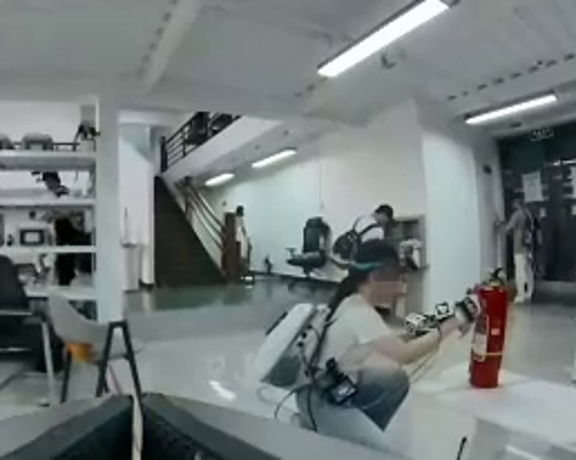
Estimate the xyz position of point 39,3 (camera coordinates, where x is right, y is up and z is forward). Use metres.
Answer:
(-1.682, 1.804, 1.794)

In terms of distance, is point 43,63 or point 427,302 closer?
point 43,63

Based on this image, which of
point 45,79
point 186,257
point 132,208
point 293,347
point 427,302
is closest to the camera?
point 293,347

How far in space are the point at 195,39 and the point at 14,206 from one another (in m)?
2.275

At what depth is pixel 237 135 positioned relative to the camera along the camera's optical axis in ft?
17.960

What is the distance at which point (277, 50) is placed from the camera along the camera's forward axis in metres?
3.275

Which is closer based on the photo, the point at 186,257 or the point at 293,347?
the point at 293,347

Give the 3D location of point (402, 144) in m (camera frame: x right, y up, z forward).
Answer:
(1.561, 1.113, 4.759)

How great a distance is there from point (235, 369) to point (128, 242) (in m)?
3.277

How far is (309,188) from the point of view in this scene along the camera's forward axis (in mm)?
6068

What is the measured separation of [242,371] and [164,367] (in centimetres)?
65.9

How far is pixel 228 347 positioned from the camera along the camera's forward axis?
10.953ft

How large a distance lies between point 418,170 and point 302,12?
2603mm

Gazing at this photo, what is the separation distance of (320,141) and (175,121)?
2.681 m

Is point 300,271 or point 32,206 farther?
point 300,271

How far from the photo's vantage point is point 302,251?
19.911 feet

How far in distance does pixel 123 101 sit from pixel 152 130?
287.3 centimetres

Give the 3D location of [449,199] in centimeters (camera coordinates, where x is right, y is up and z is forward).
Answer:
(219.0, 39.3, 481.3)

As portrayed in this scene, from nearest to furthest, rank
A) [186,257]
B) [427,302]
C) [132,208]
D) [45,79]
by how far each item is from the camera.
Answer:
[45,79] < [427,302] < [132,208] < [186,257]

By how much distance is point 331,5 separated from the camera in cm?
266.7

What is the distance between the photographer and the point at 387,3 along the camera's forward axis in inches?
105.67

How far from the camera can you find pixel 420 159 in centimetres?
458.5

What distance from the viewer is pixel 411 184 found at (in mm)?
4688
